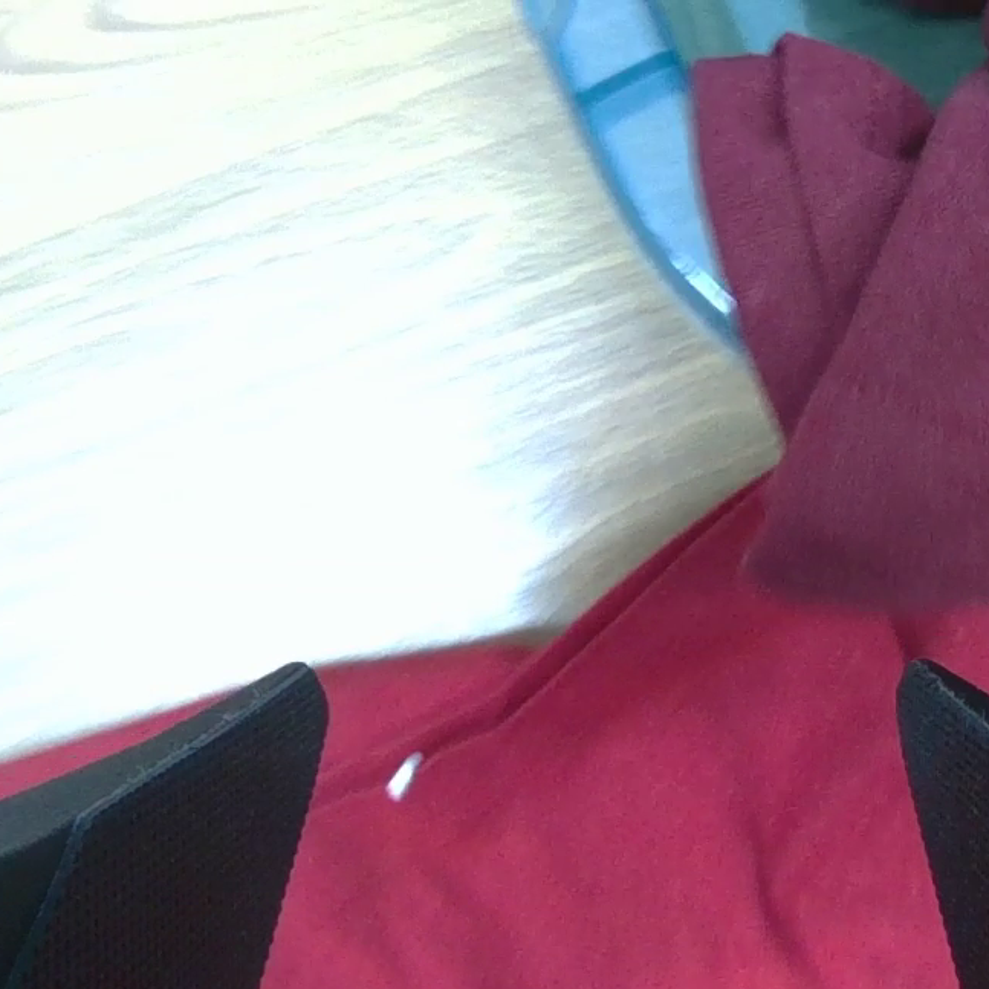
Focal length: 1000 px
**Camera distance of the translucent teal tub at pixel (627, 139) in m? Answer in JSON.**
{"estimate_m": 0.138}

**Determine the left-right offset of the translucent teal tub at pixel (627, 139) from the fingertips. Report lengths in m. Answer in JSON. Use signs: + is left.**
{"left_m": -0.003}

